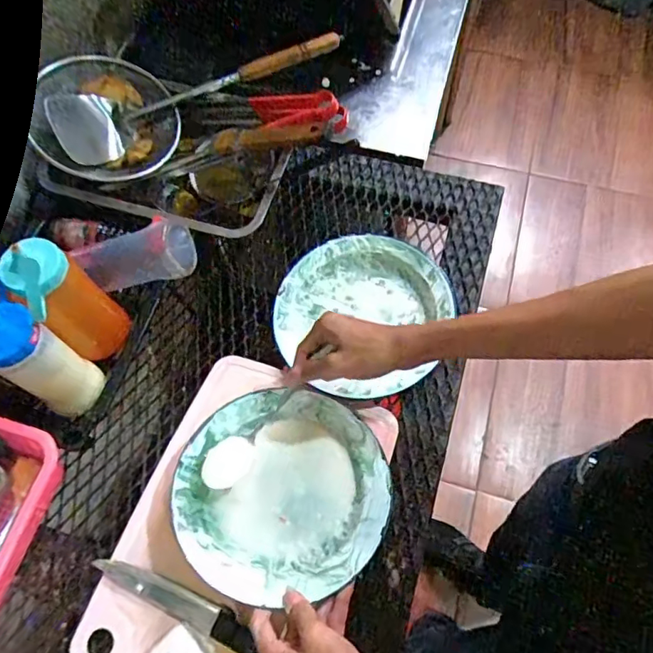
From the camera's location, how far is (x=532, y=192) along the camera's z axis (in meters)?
1.70

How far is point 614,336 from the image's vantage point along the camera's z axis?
394mm

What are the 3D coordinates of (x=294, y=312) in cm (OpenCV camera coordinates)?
(-4.0, -1.7, 66.0)

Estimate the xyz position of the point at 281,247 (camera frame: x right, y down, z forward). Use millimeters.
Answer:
(-62, -109, 729)

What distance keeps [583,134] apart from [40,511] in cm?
185.4

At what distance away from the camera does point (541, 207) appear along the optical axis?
1678 mm

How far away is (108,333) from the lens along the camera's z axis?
0.64 metres

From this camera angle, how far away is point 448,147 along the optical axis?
167.6 cm

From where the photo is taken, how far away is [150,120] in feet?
2.37

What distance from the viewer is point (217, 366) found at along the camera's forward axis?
0.64m

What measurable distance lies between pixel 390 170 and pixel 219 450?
1.479 ft

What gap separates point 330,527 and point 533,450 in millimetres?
937

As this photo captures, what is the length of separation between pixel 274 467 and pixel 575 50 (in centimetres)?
184.3

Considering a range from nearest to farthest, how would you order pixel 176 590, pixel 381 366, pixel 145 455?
pixel 381 366 < pixel 176 590 < pixel 145 455

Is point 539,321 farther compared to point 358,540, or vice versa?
point 358,540

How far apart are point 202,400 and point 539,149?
154.3 centimetres

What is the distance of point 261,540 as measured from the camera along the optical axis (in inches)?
20.85

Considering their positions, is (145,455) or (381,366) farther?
(145,455)

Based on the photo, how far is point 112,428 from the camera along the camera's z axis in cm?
61.2

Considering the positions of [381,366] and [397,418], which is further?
[397,418]

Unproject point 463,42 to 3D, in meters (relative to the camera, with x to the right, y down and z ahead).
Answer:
(0.435, -0.905, 1.685)

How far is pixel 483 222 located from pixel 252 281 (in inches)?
12.63

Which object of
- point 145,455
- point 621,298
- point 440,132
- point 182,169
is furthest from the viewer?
point 440,132
